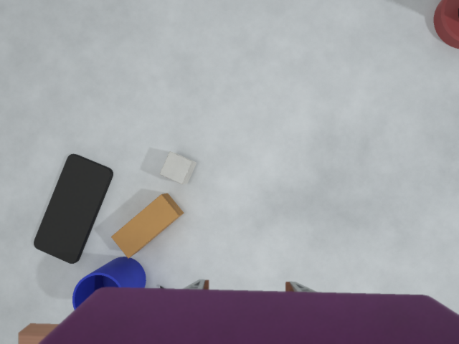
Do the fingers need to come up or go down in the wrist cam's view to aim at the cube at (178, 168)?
Up, toward the cube at (178, 168).

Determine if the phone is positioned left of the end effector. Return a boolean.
true

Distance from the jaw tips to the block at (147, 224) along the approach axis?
The block at (147, 224) is 28.5 centimetres ahead.

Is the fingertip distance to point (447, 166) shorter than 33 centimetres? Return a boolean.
false

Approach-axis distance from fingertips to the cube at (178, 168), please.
28.5 centimetres from the fingertips.

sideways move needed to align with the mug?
Should be 16.4 centimetres to the left.

